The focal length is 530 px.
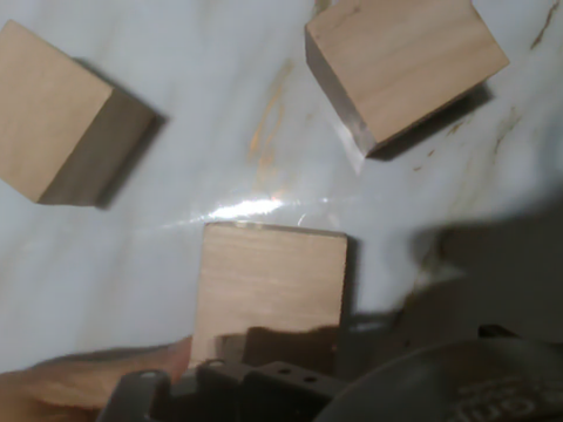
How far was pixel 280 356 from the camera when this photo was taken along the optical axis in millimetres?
219

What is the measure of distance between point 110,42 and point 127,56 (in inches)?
0.47

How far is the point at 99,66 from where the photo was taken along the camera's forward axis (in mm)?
287

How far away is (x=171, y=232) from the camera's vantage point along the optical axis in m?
0.284

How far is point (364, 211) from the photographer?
28.0 centimetres

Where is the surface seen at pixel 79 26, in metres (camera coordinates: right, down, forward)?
(-0.110, -0.100, 0.288)

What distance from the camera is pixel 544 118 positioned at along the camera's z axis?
0.907ft

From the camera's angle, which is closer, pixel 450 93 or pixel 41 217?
pixel 450 93

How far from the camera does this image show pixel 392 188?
28.0cm

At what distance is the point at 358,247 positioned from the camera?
0.280m

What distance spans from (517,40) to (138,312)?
0.801 feet

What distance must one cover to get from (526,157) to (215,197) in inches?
6.40

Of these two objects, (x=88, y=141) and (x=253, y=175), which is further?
(x=253, y=175)

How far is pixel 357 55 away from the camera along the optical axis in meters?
0.222

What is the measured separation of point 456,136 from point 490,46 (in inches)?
2.62

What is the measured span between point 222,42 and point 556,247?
0.670ft

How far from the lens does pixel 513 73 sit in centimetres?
27.7

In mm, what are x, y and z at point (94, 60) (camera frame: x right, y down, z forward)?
(-102, -82, 287)

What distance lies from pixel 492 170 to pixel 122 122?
7.37 inches

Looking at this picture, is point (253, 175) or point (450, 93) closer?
point (450, 93)

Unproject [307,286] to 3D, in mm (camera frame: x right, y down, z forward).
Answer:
(11, 32, 221)
